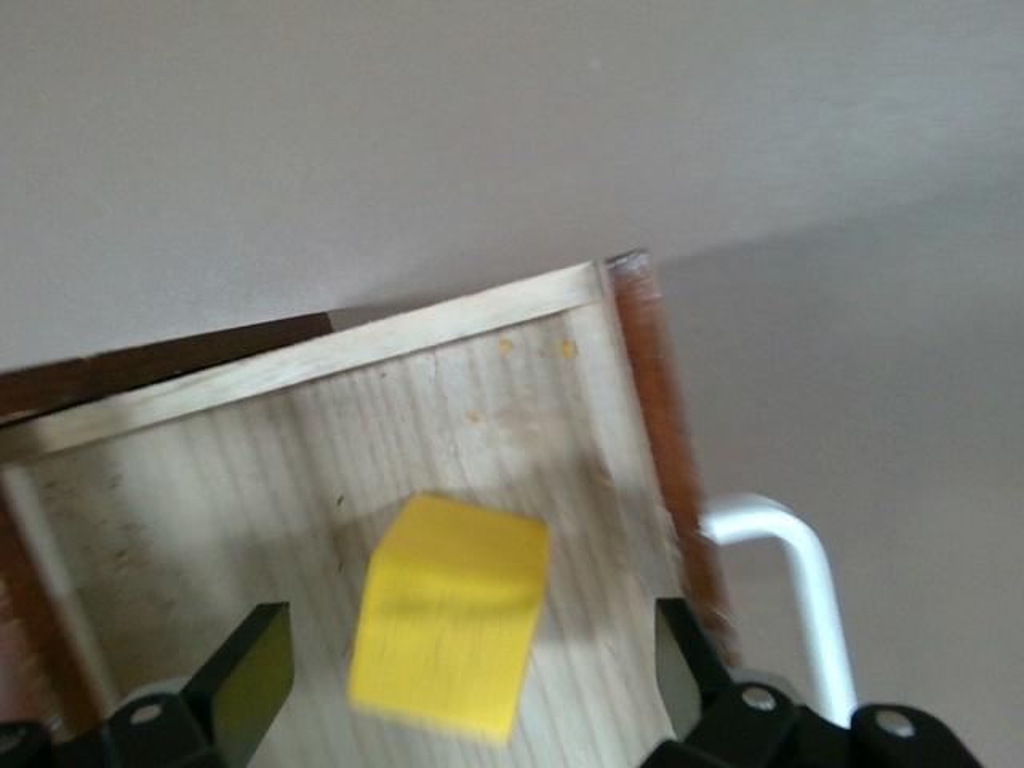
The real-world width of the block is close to 4 cm.
